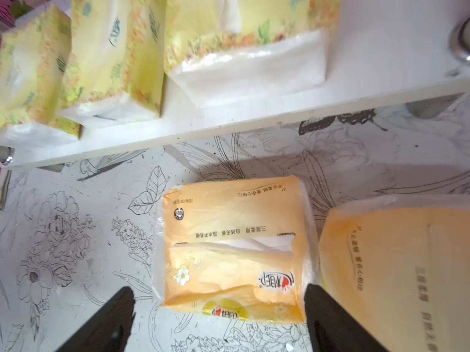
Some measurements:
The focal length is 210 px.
The distance from the fingertips to the orange pack at pixel (232, 242) is 77 mm.
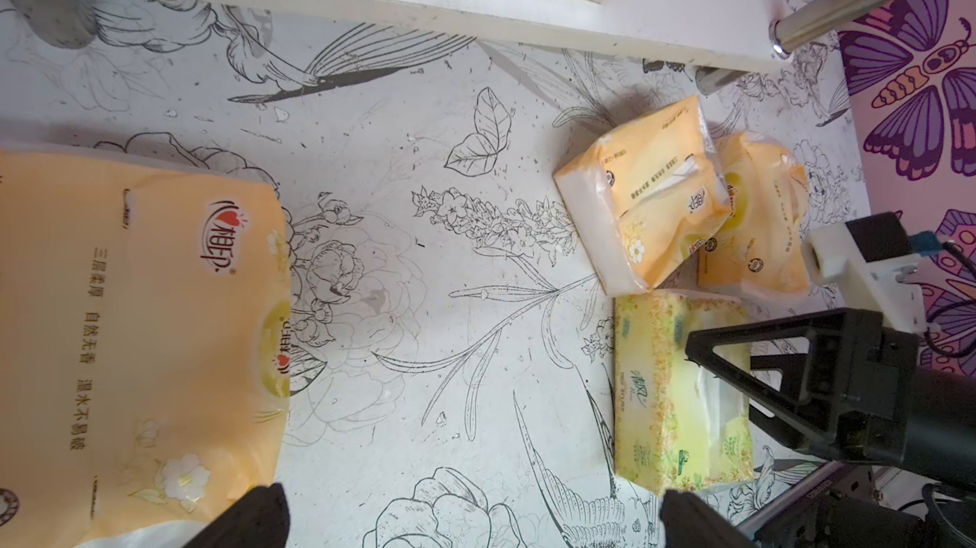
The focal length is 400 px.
The distance from the fingertips to the lone orange pack at pixel (103, 355) is 136 mm.
